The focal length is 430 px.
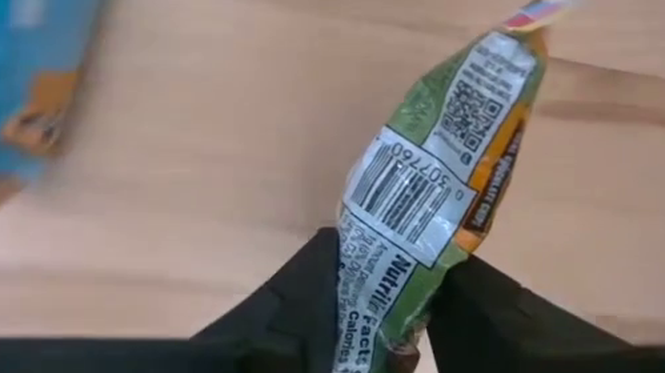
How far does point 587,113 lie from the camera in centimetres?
13.2

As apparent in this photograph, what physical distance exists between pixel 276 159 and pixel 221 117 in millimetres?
21

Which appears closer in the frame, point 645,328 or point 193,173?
point 193,173

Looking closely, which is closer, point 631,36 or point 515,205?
point 631,36

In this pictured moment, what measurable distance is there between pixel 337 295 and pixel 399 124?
0.034m

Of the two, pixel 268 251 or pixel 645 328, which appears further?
pixel 645 328

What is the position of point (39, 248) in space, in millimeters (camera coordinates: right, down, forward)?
(-100, 21, 148)

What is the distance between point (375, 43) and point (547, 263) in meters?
0.101

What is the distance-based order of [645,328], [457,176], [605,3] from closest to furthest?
1. [457,176]
2. [605,3]
3. [645,328]

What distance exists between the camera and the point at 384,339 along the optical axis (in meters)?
0.078

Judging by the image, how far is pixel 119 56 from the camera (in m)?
0.121

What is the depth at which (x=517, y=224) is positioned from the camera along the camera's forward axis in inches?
5.85

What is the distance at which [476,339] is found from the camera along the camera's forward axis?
70 mm

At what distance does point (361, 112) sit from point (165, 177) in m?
0.066

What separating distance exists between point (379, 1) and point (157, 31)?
2.46 inches

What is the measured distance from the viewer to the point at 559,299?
6.42 inches

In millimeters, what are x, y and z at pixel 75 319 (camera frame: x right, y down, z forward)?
(-95, 49, 161)

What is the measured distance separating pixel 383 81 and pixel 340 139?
0.072 feet

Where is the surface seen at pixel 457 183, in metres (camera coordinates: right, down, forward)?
(0.022, -0.001, 0.074)

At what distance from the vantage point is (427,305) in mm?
78

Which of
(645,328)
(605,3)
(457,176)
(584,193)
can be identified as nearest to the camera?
(457,176)

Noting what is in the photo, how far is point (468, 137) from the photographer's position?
7.5 cm

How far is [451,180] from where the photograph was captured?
75mm
